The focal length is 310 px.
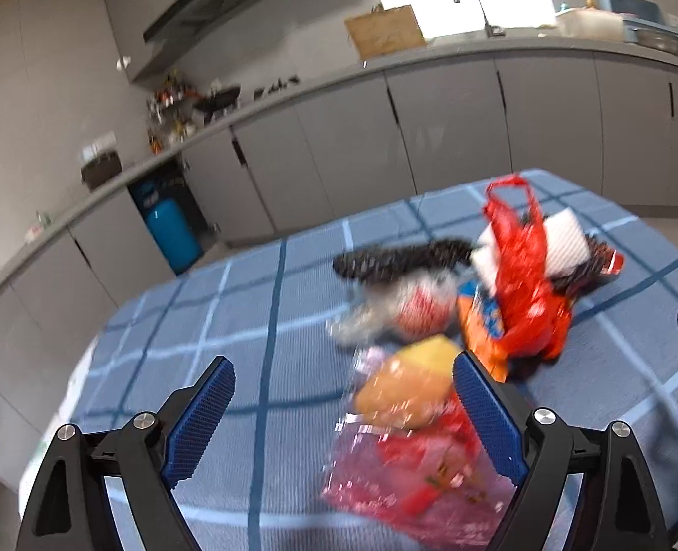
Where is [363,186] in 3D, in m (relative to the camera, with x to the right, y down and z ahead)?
(0.110, -0.397, 1.332)

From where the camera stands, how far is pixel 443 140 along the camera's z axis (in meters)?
1.069

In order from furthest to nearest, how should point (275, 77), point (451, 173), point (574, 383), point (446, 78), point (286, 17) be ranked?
point (275, 77), point (286, 17), point (451, 173), point (446, 78), point (574, 383)

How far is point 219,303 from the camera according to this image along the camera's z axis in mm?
420

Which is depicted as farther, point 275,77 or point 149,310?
point 275,77

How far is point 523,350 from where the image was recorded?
0.171 m

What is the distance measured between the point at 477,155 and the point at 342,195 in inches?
25.13

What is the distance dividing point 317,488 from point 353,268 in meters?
0.177

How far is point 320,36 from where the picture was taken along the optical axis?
53.93 inches

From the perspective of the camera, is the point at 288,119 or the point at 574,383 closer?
the point at 574,383

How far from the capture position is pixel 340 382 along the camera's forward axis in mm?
248

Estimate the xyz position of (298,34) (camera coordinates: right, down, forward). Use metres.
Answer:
(-0.243, -1.426, 1.391)

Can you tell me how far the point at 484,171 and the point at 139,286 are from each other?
169.6cm

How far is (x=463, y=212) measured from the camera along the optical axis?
40.0 centimetres

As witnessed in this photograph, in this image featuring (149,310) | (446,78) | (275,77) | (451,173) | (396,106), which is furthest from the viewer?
(275,77)

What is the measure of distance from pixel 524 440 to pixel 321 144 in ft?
4.454

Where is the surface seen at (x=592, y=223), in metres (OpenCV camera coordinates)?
(0.323, -0.067, 0.289)

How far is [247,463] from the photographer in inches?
8.09

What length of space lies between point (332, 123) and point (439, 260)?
1.127 m

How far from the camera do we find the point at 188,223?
178.4cm

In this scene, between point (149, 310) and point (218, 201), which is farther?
point (218, 201)

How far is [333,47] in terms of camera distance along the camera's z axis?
1399mm

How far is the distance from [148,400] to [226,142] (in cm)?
143.2
